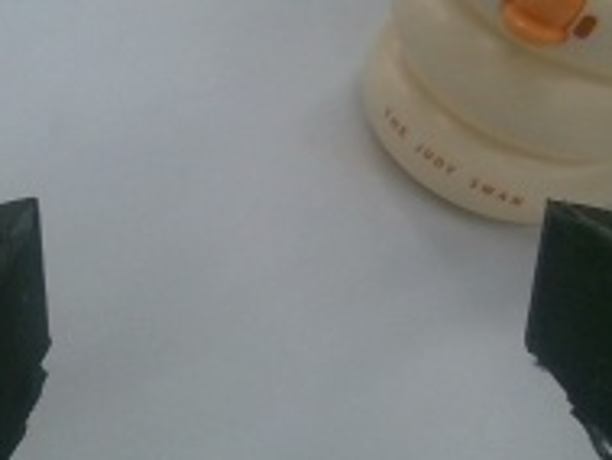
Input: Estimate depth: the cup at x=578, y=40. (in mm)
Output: 185
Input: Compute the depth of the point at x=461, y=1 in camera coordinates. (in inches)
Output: 8.0
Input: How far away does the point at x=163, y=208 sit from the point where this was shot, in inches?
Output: 8.8
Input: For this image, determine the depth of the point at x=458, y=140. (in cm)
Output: 22.5
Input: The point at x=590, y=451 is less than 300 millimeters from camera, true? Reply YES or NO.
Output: YES
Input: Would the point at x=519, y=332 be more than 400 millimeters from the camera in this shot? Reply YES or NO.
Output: NO
